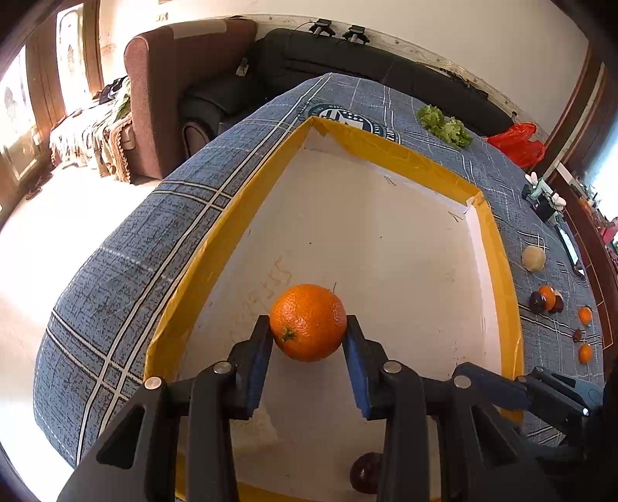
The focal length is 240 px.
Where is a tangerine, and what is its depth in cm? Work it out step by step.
Location: (308, 316)
Edges: (269, 323), (346, 323)
Span in pixels = 346 - 269 = 77 px
Actual span ~ 3.5 cm
Distance from the camera = focal length * actual span / span in pixels = 240 * 3.5 / 77 = 10.9 cm
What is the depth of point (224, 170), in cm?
20.1
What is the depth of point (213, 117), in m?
0.94
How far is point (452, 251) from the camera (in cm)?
21.0
